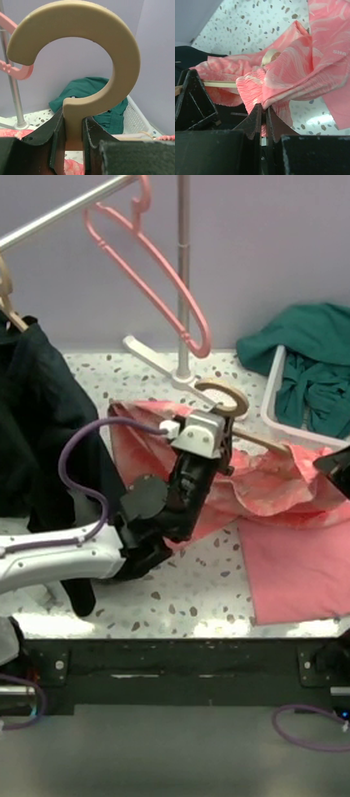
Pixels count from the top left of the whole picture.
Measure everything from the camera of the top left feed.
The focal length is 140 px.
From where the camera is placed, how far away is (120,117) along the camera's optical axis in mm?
572

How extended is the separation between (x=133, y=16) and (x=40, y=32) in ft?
2.43

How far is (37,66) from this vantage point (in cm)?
60.0

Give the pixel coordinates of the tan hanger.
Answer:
[109, 47]

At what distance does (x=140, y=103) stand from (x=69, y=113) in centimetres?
74.4

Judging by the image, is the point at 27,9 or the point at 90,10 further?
the point at 27,9

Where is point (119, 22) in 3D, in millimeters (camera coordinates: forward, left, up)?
(67, -15, 30)

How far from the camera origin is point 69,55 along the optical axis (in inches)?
25.33

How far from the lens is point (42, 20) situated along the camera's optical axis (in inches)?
2.62

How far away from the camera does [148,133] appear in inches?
18.58

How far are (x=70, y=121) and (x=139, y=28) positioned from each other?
758 mm

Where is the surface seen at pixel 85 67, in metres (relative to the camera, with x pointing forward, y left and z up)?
(0.711, 0.011, 0.101)

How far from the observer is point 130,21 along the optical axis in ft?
2.29

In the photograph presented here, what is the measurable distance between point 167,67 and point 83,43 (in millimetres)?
385

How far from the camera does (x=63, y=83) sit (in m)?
0.69

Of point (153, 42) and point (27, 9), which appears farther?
point (153, 42)

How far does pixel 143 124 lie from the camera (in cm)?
52.7

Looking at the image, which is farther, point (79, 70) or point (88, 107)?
point (79, 70)
